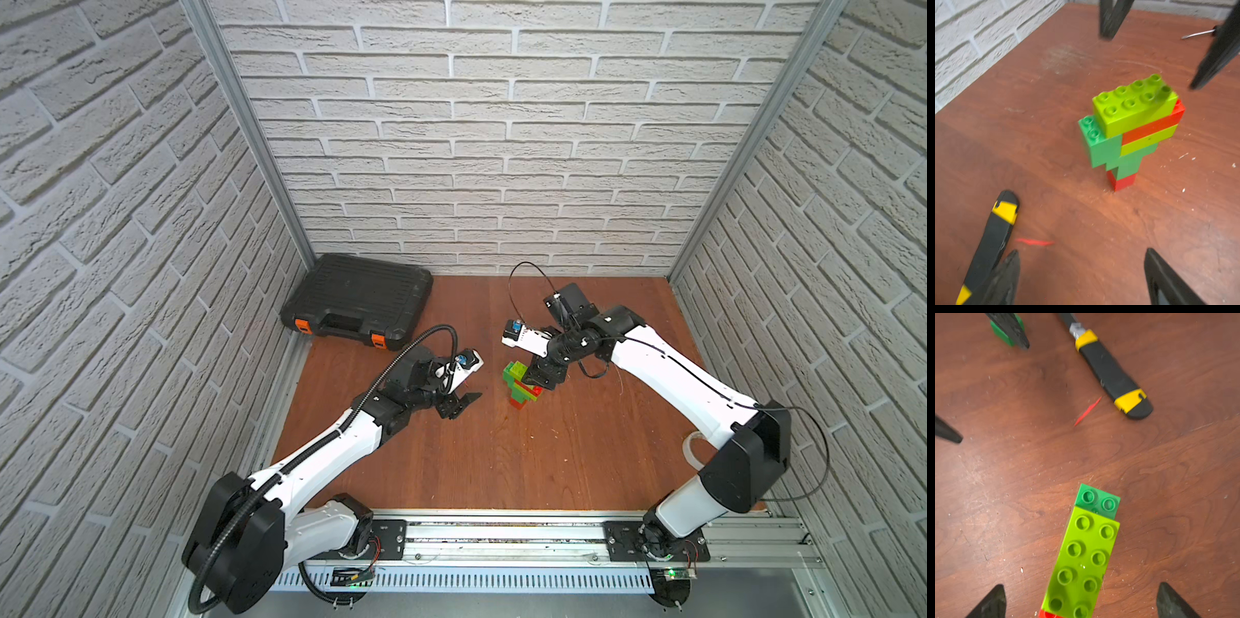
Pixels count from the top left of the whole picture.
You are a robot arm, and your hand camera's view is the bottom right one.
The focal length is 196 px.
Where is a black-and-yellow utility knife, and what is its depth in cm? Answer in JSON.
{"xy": [1112, 377], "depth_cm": 27.0}
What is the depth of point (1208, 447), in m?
0.292
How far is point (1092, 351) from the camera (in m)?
0.269
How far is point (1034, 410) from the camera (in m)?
0.278
